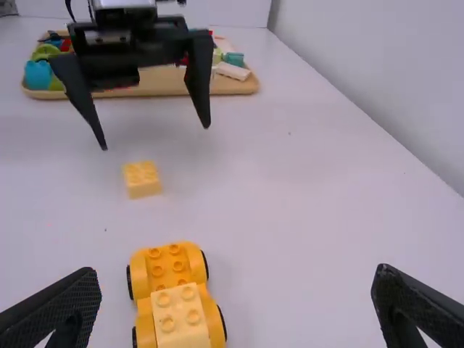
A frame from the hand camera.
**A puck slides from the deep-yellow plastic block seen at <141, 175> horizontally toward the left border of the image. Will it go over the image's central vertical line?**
no

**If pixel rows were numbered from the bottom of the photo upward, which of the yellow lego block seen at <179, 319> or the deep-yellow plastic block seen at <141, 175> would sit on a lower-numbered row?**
the yellow lego block

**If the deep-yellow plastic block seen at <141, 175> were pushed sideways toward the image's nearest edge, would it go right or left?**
left

